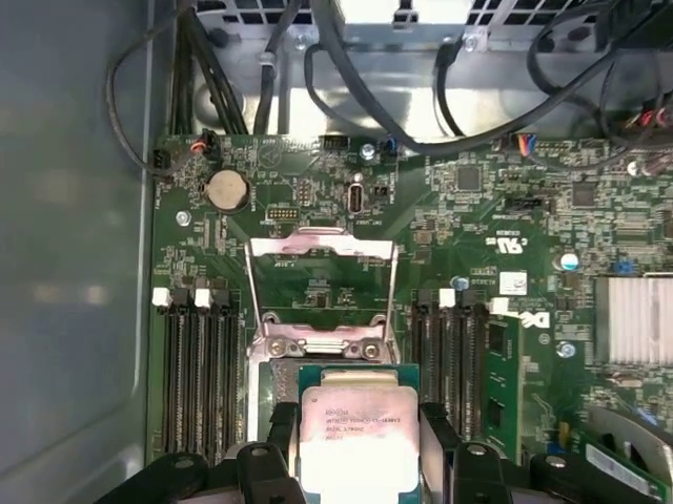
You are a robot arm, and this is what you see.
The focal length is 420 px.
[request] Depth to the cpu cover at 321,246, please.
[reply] 0.211 meters
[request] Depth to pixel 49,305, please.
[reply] 0.143 meters
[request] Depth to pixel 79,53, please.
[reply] 0.156 meters
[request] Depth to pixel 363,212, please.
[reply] 0.212 meters
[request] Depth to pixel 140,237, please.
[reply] 0.209 meters
